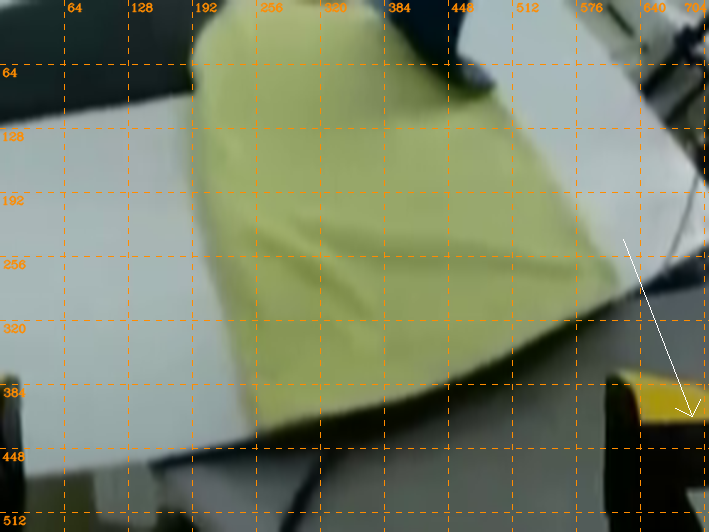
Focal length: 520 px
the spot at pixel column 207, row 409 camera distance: 24.5 centimetres
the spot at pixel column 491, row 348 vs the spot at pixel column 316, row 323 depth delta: 5.4 centimetres
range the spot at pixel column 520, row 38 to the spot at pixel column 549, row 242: 39.9 centimetres
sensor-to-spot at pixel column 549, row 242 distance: 44.4 centimetres
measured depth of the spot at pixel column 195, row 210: 29.6 centimetres
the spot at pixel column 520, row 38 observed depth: 68.7 centimetres
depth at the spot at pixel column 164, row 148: 30.6 centimetres
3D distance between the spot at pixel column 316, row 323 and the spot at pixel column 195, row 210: 9.6 centimetres
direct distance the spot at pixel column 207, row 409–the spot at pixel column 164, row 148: 16.4 centimetres
